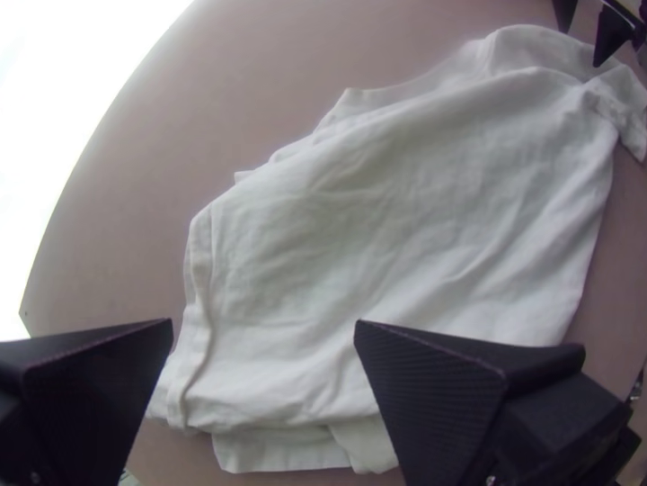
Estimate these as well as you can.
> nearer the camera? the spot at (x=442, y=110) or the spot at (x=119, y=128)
the spot at (x=442, y=110)
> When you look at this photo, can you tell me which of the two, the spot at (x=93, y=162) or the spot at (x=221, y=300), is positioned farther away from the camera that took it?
the spot at (x=93, y=162)
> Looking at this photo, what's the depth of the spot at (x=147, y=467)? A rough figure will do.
approx. 0.25 m
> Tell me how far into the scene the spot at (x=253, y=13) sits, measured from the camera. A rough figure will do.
approx. 0.30 m
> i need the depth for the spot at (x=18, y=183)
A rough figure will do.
approx. 0.33 m
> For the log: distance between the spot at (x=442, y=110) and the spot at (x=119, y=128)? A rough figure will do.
approx. 0.37 m
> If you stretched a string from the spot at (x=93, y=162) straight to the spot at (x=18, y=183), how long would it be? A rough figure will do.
approx. 0.23 m
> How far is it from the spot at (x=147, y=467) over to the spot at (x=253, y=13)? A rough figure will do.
approx. 0.57 m
